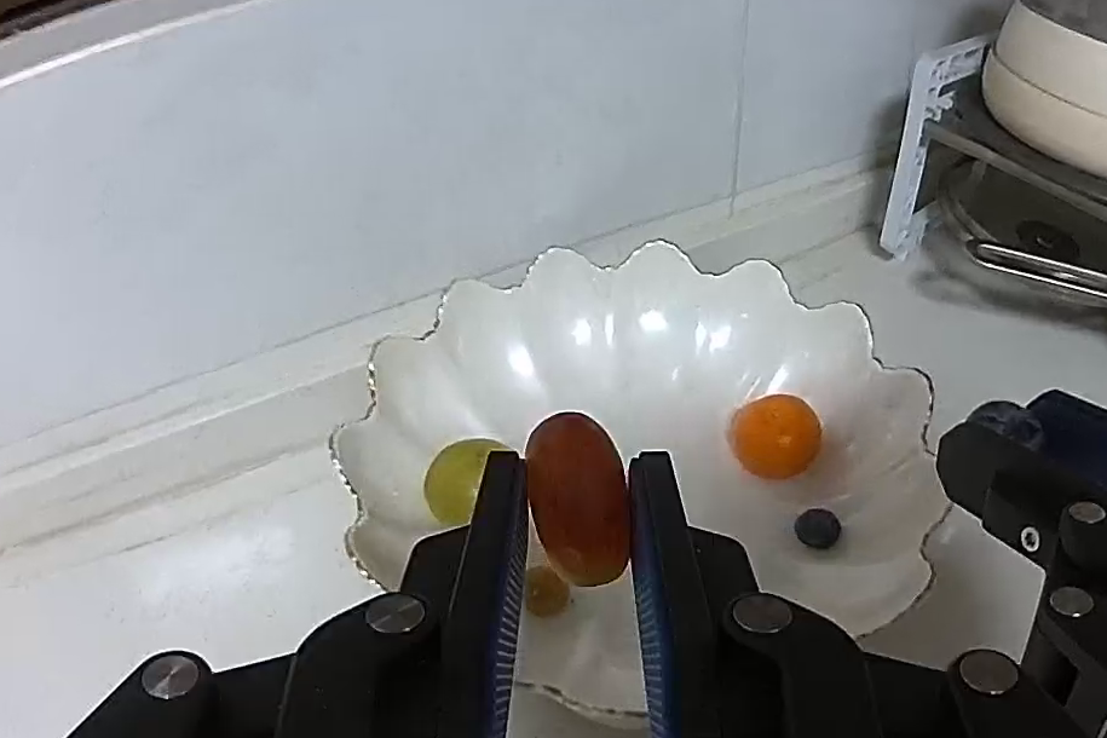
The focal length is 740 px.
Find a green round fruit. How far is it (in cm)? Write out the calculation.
Location: (453, 479)
Edge pixels: (435, 519), (479, 437)
Apparent size = sqrt((479 - 435)^2 + (519 - 437)^2) = 93 px
Actual size: about 4.4 cm
Depth = focal length * actual size / apparent size = 740 * 4.4 / 93 = 35.0 cm
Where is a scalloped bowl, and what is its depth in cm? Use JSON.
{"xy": [661, 349], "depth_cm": 43.2}
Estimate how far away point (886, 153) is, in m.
0.582
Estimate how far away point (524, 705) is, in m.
0.283
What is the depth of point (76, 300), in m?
0.309
